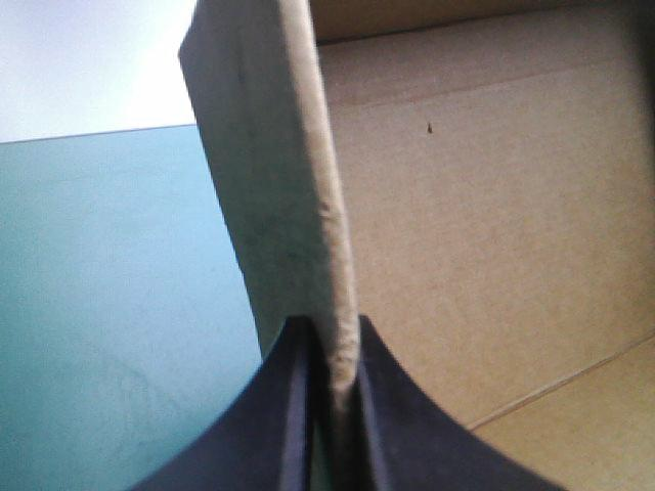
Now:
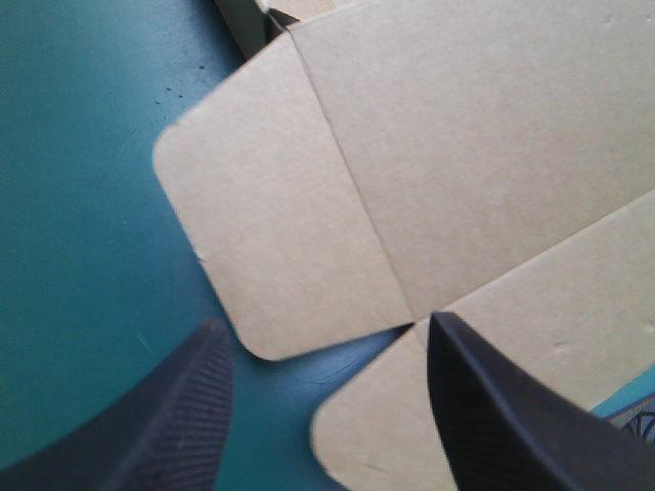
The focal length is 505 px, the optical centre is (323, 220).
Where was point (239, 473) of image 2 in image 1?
out of view
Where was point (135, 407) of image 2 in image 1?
on the gripper
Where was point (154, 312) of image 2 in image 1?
out of view
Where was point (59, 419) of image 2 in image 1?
out of view
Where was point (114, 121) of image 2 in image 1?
out of view
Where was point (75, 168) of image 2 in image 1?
out of view
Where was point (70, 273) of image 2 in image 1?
out of view
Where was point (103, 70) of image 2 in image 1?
out of view
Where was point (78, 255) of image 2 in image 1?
out of view
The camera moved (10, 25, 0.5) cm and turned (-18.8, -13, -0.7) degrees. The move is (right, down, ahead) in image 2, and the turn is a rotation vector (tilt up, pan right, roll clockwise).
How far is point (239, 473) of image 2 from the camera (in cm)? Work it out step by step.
In image 1: out of view, so can't triangulate
Estimated depth ≈ 29.4 cm
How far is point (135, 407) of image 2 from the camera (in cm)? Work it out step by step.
In image 1: it moves with the camera, so can't triangulate
Estimated depth ≈ 8.1 cm
